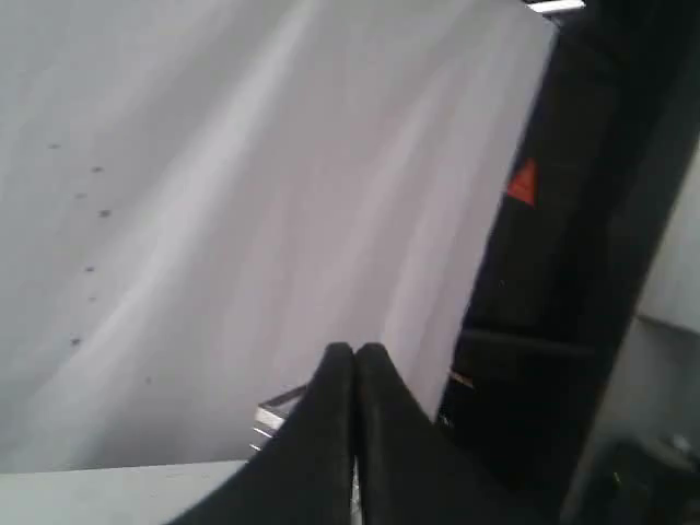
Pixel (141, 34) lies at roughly 64.2cm from the camera.
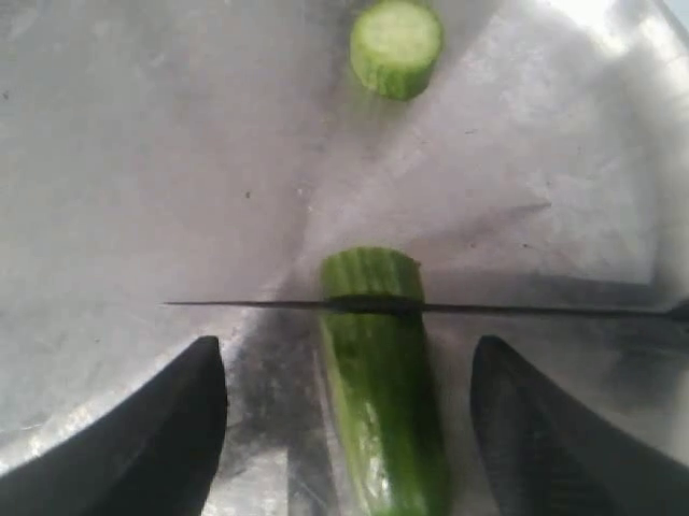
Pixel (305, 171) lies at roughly 15.2cm from the camera.
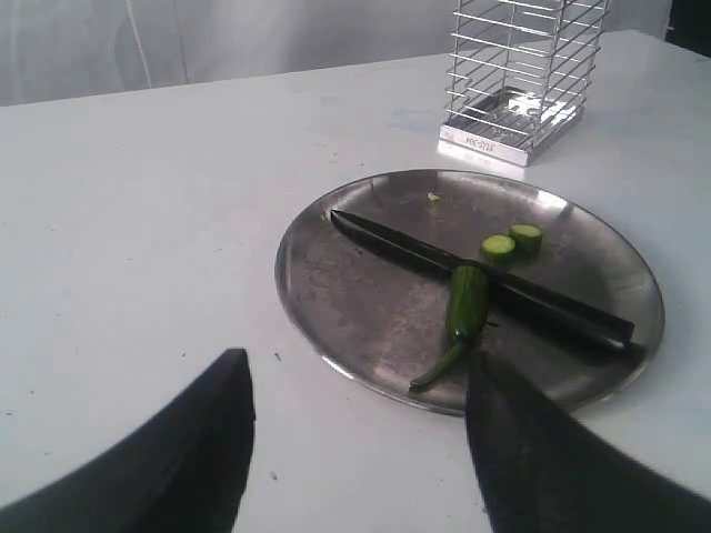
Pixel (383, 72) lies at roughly 78.4cm from the camera.
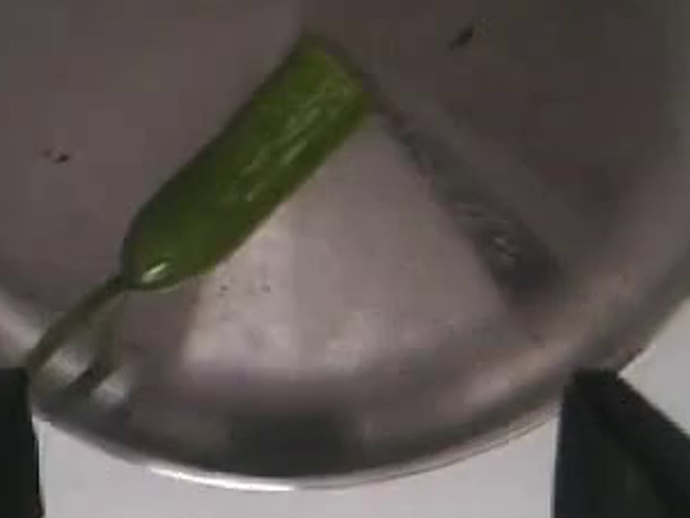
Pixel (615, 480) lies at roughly 10.4cm from the camera.
